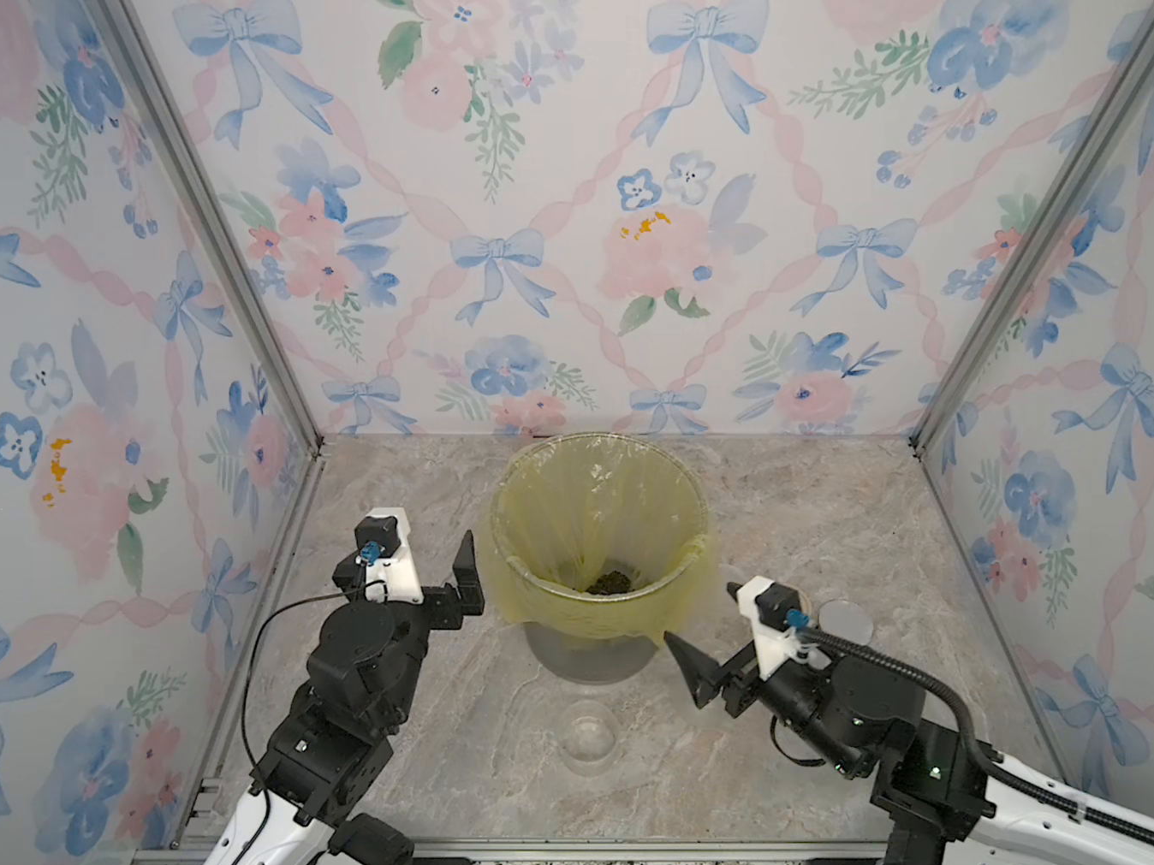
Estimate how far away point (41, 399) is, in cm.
62.6
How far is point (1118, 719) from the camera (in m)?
0.817
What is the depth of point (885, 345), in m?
1.115
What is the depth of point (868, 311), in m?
1.058
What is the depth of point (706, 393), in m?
1.203
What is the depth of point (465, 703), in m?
0.909
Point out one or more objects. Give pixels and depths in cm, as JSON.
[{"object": "grey mesh trash bin", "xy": [591, 660], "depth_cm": 95.1}, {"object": "yellow plastic bin liner", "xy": [622, 520], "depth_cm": 89.6}]
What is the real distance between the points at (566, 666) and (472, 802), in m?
0.220
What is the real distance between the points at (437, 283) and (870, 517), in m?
0.834
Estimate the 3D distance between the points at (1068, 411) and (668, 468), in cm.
59.0
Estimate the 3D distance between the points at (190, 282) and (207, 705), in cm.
61.3
